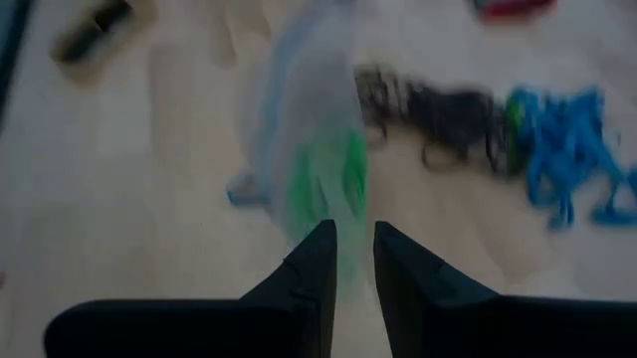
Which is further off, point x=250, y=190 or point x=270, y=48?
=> point x=270, y=48
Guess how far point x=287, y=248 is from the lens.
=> ~21.9 centimetres
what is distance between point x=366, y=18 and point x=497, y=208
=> ~25.5 centimetres
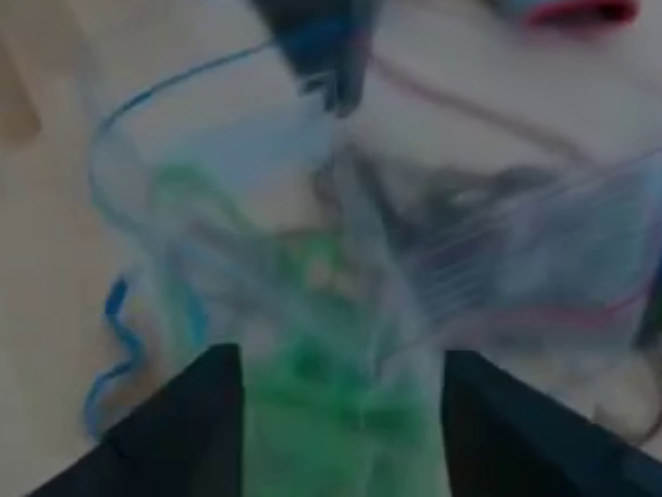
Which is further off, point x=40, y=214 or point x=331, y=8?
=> point x=40, y=214
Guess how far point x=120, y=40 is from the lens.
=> ~39.0 centimetres
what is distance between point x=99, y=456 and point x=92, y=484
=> ~0.5 centimetres
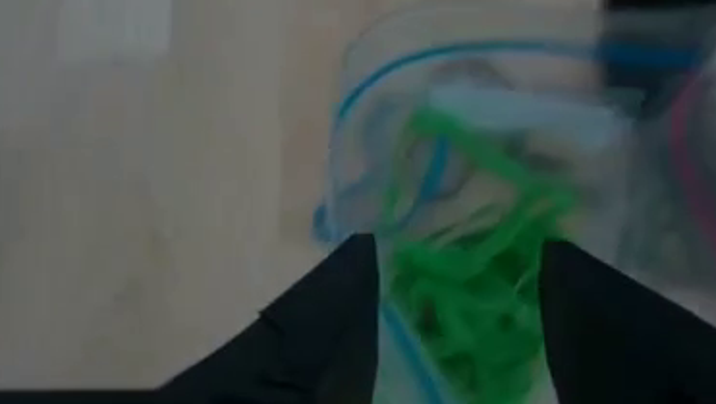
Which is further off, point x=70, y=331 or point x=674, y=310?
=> point x=70, y=331
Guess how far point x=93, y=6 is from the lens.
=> ~25.2 centimetres
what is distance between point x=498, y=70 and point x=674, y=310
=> ~20.4 centimetres
